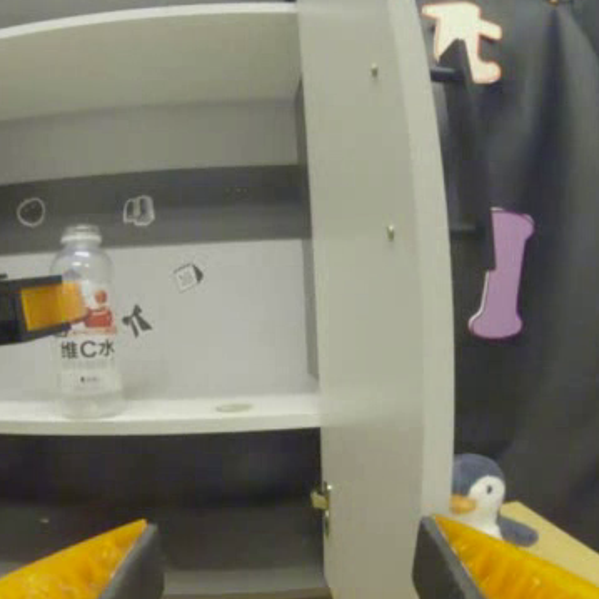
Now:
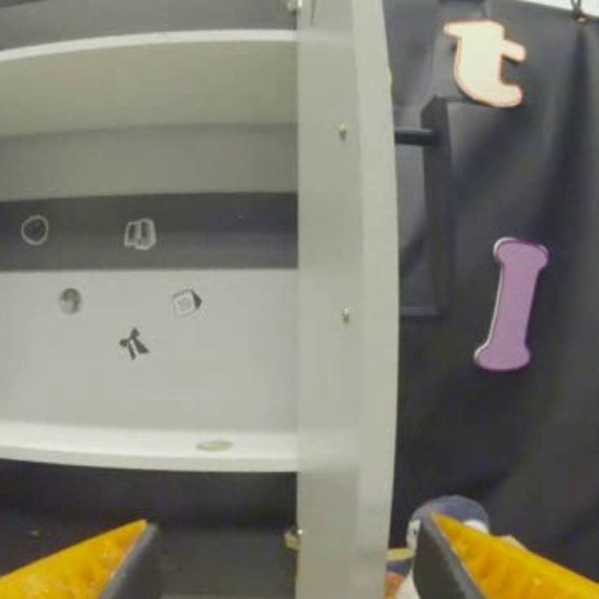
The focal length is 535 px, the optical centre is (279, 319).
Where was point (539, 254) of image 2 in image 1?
[526, 223]
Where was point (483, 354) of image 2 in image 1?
[477, 322]
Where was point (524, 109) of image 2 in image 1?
[503, 85]
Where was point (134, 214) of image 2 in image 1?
[132, 192]
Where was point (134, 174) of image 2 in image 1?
[130, 152]
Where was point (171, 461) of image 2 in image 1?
[194, 423]
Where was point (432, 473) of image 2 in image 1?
hidden
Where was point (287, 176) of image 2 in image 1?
[289, 146]
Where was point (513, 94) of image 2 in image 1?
[492, 71]
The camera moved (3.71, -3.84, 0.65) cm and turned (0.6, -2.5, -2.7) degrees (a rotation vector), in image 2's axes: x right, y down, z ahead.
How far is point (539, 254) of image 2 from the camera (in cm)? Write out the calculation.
Match in image 1: (526, 223)
Lens distortion: too large to triangulate
Depth ≈ 96.7 cm
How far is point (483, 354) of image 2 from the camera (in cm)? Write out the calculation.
Match in image 1: (477, 322)
Lens distortion: too large to triangulate
Depth ≈ 98.6 cm
